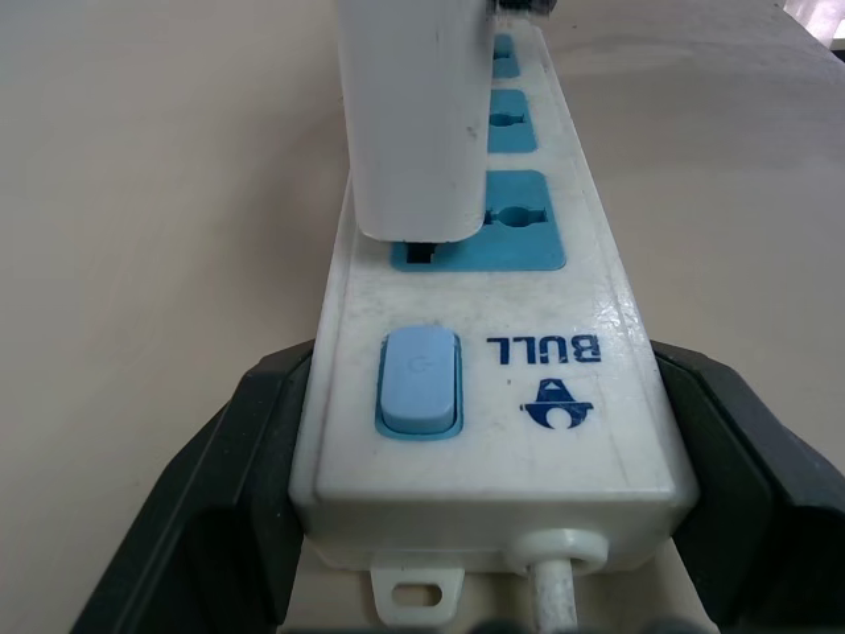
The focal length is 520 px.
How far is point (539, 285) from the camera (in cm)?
9.4
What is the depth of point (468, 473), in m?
0.072
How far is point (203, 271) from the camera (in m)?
0.144
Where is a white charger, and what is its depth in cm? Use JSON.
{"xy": [412, 120], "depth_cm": 7.4}
